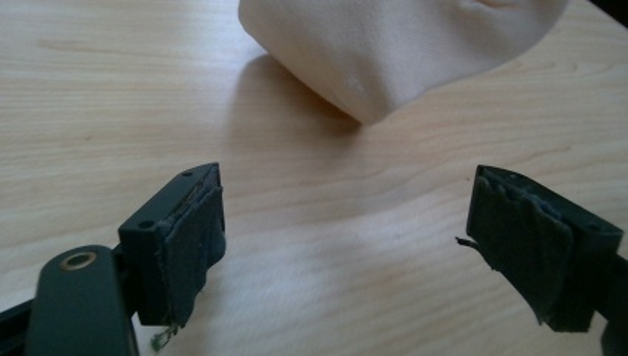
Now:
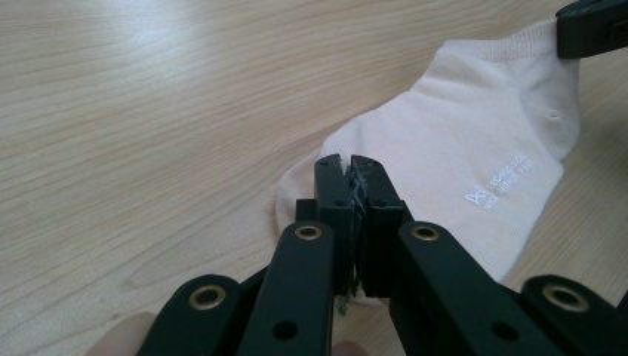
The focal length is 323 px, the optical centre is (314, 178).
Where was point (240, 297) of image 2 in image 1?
on the gripper
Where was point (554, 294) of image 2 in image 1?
on the gripper
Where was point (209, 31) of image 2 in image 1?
[453, 177]
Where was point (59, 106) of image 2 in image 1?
[325, 259]
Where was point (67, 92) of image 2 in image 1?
[330, 240]
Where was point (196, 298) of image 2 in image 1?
on the gripper
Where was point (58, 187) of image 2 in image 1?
out of view
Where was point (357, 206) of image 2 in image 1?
on the gripper
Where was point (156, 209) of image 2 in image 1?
out of view
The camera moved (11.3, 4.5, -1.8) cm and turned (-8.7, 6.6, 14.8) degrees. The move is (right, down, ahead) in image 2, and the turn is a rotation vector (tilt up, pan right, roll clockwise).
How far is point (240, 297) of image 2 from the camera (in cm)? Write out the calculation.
In image 1: it moves with the camera, so can't triangulate
Estimated depth ≈ 6.0 cm
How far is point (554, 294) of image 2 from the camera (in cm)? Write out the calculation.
In image 1: it moves with the camera, so can't triangulate
Estimated depth ≈ 5.7 cm
